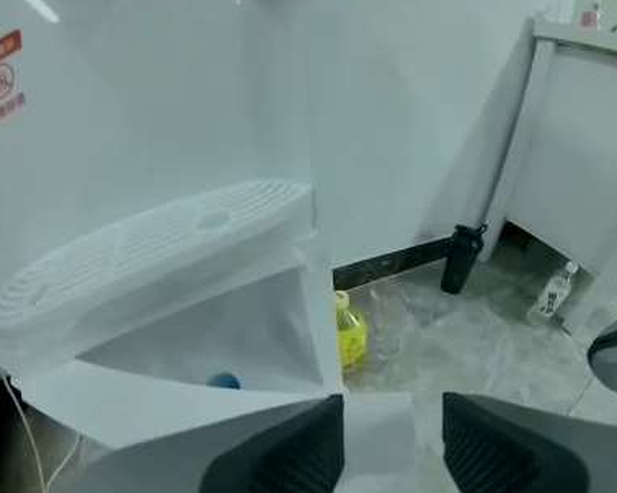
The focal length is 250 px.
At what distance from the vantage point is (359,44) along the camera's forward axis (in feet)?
1.23

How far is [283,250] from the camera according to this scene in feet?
0.58

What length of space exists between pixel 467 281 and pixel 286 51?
79.0 cm

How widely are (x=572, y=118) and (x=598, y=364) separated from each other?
0.72 metres

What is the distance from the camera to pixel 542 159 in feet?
1.56

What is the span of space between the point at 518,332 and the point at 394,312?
36.9 centimetres

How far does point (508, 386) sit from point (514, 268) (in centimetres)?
51.6

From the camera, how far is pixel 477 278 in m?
0.68

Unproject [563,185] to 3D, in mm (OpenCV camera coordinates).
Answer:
(670, -196, 430)

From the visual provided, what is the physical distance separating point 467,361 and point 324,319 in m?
0.42

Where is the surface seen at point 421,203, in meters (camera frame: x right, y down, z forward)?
(0.301, -0.125, 0.616)

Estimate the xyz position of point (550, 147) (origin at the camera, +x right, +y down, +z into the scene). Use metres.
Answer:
(0.634, -0.305, 0.444)

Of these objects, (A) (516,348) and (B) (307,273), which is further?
(A) (516,348)

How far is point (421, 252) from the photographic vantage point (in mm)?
726

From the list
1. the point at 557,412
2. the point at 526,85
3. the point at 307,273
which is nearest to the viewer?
the point at 307,273

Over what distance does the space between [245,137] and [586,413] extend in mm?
805

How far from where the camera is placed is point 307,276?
0.26m

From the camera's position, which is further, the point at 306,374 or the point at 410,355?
the point at 410,355

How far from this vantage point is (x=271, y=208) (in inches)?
5.81

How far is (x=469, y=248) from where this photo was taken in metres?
0.55

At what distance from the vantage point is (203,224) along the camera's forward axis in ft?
0.46

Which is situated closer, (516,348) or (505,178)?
(516,348)

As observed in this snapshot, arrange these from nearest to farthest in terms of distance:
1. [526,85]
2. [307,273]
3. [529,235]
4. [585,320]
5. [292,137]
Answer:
[292,137]
[307,273]
[585,320]
[526,85]
[529,235]
